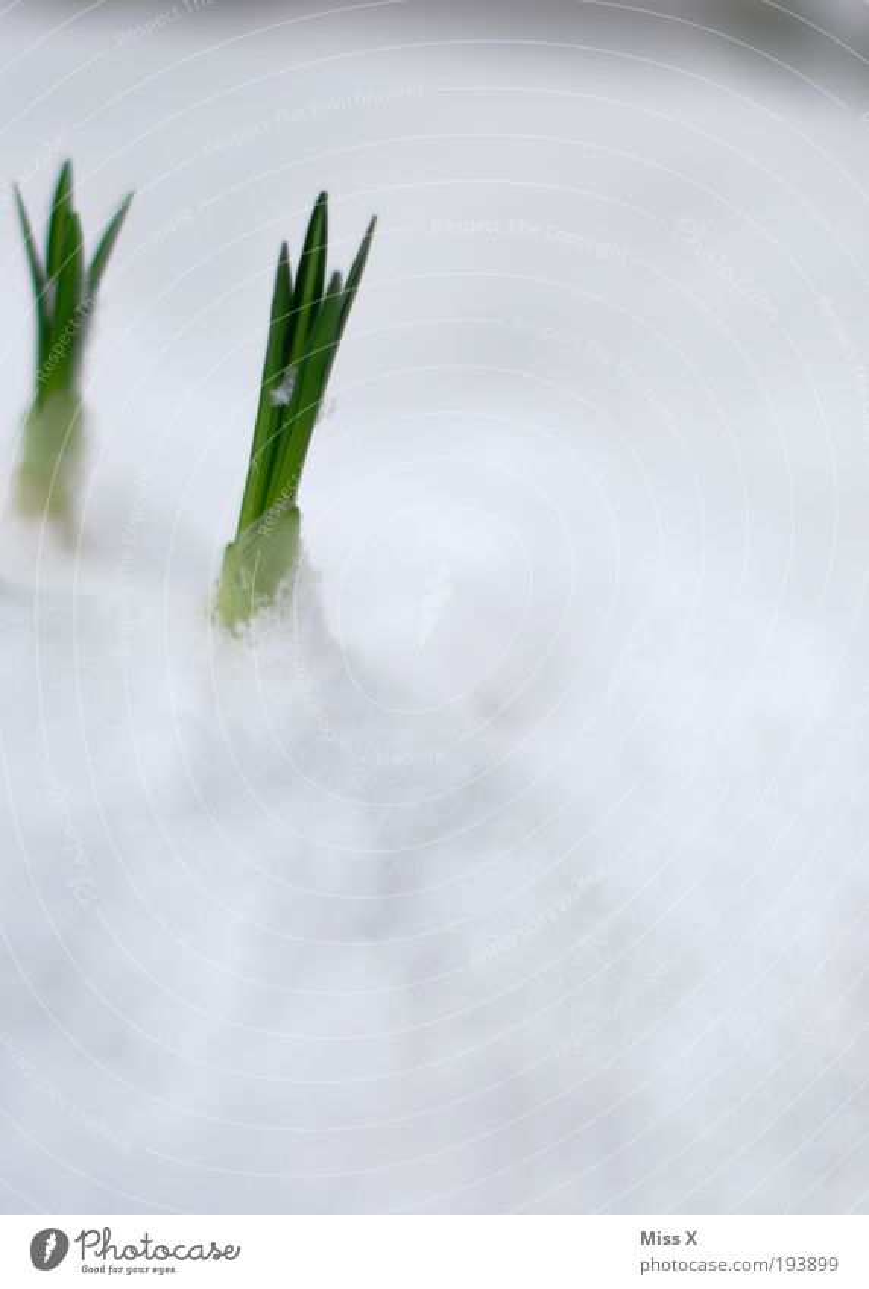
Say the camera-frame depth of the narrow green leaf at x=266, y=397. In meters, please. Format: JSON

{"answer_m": 0.339}

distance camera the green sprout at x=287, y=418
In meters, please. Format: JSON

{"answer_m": 0.337}

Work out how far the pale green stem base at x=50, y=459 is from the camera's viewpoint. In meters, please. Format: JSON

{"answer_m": 0.341}

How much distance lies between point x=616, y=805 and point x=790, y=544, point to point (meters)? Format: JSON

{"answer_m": 0.068}

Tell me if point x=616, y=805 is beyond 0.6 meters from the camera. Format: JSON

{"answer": false}

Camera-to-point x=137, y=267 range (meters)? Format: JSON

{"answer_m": 0.345}

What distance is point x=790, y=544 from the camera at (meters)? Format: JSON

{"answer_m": 0.348}

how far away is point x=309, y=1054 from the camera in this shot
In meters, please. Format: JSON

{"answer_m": 0.318}

